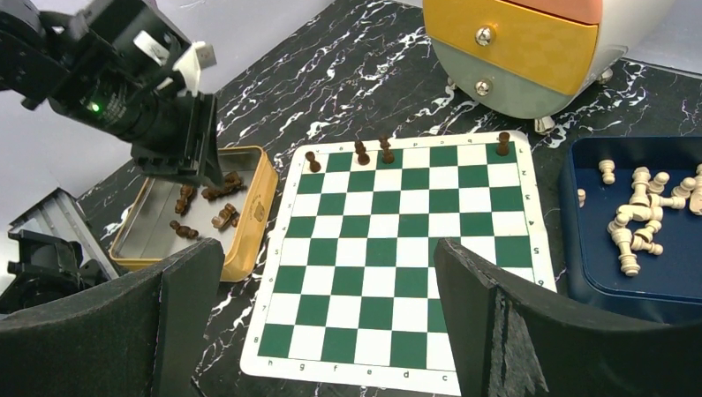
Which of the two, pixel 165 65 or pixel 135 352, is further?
pixel 165 65

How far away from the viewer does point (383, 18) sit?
0.761m

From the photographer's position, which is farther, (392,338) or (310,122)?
(310,122)

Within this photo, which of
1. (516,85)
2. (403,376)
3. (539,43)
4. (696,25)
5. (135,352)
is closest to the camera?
(135,352)

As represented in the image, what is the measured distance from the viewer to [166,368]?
102 millimetres

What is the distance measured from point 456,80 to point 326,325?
37.9cm

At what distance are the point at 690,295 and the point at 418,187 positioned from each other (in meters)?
0.292

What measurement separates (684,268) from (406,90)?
420mm

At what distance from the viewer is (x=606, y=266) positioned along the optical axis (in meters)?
0.392

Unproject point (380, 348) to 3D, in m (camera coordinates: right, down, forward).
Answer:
(0.030, 0.156, 0.397)

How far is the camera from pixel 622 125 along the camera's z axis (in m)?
0.492

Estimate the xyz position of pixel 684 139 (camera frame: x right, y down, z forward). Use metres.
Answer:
(0.349, -0.061, 0.402)

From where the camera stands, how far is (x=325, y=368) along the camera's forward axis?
1.304ft

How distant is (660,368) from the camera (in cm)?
4.9

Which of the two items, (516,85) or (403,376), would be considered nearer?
(403,376)

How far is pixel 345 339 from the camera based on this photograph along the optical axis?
0.410 meters

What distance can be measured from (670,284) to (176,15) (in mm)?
802

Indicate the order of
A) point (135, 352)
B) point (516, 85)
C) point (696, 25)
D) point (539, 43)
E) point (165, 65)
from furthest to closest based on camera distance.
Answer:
point (696, 25), point (516, 85), point (539, 43), point (165, 65), point (135, 352)

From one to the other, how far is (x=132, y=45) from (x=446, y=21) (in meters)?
0.362

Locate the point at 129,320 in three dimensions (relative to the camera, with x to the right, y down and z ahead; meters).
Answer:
(-0.049, 0.027, 0.083)

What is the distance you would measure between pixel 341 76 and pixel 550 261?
0.457 metres

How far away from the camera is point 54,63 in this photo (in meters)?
0.289

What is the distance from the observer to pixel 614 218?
41.9cm
